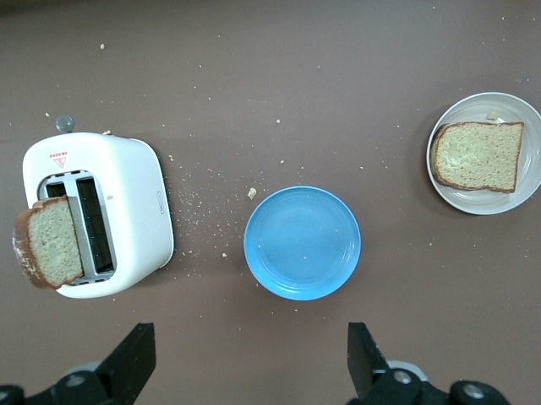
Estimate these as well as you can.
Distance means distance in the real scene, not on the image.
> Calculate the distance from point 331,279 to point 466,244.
Somewhere around 24.3 centimetres.
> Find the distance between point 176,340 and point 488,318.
Roughly 56.7 centimetres.
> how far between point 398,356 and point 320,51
The distance is about 55.6 centimetres.
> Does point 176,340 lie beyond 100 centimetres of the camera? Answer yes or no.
no
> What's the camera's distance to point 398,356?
Close to 59.3 centimetres.
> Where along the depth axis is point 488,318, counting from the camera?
Depth: 57.9 centimetres.
